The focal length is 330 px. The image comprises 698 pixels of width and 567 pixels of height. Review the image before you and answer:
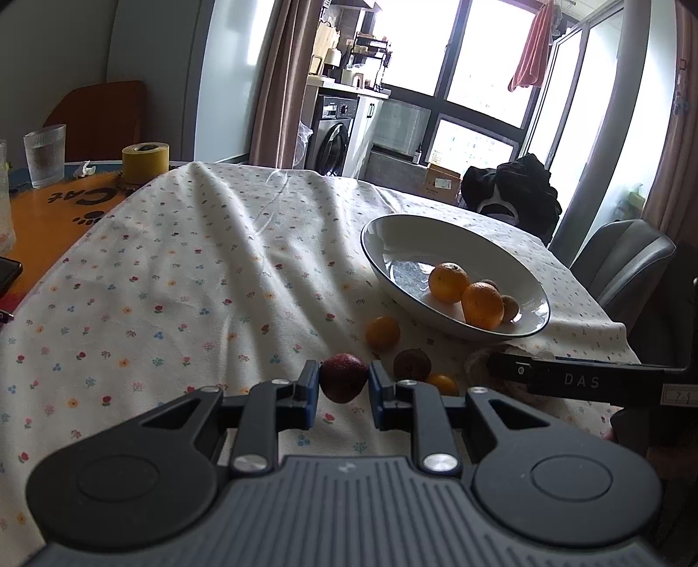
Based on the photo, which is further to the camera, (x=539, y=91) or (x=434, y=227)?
(x=539, y=91)

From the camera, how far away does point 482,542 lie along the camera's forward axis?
3.6 centimetres

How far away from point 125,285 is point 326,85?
1.563 m

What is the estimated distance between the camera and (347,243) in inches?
13.68

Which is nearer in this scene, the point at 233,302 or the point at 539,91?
the point at 233,302

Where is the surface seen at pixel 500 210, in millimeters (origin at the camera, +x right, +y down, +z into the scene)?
(626, -321, 1173)

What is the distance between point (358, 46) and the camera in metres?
2.203

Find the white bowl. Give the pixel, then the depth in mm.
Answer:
(441, 249), 369 mm

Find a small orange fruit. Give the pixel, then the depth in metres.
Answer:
(383, 333), 0.229 metres

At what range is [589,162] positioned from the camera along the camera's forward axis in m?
0.988

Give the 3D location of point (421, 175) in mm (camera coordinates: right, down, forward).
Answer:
(656, -984, 2592)

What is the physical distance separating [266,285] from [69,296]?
17.5 centimetres

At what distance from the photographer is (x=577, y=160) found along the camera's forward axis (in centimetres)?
125.6

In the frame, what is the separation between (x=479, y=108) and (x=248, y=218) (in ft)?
8.931

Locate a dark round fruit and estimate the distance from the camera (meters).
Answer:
(412,364), 0.208 meters

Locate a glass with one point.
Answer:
(45, 155)

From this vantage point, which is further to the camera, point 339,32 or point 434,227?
point 339,32

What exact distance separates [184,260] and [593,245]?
1.395 meters

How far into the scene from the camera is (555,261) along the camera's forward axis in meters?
0.502

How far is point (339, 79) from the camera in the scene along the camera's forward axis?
1.702 meters

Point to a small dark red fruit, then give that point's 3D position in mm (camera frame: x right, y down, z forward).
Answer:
(343, 377), at (0, 37, 135)

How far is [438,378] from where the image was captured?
0.199m

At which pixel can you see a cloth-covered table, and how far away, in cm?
(183, 279), 24.8 cm
